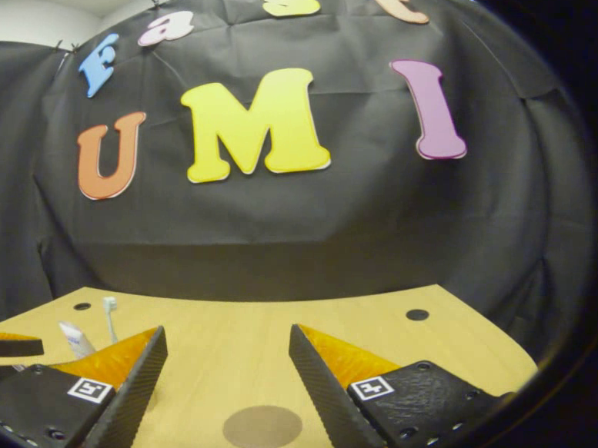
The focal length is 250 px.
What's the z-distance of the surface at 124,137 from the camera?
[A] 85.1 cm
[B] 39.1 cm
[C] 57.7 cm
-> [C]
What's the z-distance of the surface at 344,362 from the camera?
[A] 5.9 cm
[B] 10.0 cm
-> [B]
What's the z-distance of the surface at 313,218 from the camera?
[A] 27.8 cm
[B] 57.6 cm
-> [B]
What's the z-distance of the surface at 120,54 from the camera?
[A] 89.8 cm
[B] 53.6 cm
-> [B]
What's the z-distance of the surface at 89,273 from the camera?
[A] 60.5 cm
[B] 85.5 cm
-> [A]
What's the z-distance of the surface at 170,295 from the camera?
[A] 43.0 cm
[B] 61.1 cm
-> [B]
